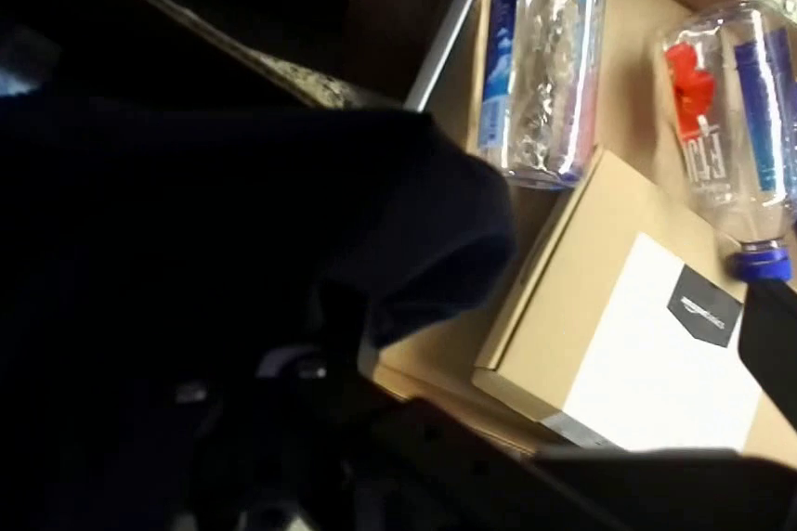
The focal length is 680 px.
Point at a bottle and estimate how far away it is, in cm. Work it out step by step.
Location: (536, 138)
Edge pixels: (488, 40), (599, 48)
Size in pixels = sqrt((599 - 488)^2 + (48 - 40)^2) = 111 px
True size: about 6.6 cm
Distance from the camera = focal length * true size / size in pixels = 680 * 6.6 / 111 = 40.4 cm
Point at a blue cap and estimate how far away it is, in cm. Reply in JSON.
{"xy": [759, 266], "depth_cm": 44.3}
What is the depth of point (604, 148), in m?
0.429
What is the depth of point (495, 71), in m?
0.395
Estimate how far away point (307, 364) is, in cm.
11.5
